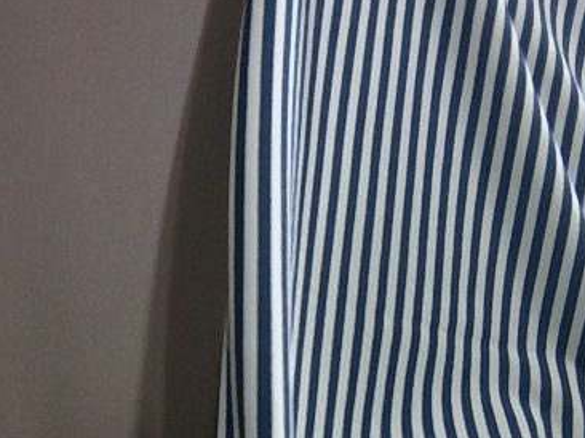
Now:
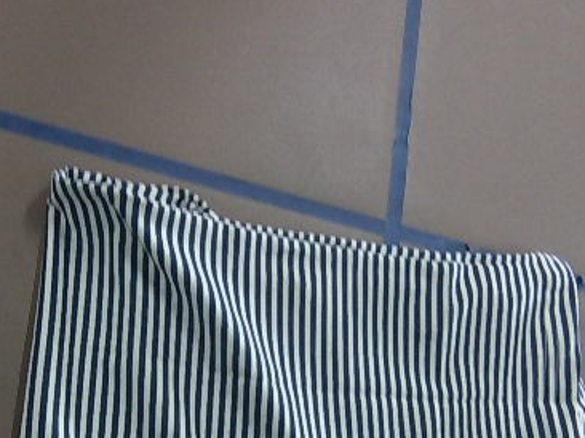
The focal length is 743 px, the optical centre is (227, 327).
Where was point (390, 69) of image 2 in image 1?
out of view
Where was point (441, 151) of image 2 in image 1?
out of view
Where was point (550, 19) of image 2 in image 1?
out of view
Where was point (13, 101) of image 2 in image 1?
out of view
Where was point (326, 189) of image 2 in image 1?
out of view
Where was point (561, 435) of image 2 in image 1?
out of view
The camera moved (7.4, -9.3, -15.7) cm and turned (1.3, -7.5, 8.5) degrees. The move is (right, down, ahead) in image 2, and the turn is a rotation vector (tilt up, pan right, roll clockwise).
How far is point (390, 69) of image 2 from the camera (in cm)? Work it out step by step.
Match in image 1: out of view, so can't triangulate
Depth ≈ 45.3 cm
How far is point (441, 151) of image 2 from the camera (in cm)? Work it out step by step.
Match in image 1: out of view, so can't triangulate
Depth ≈ 44.9 cm
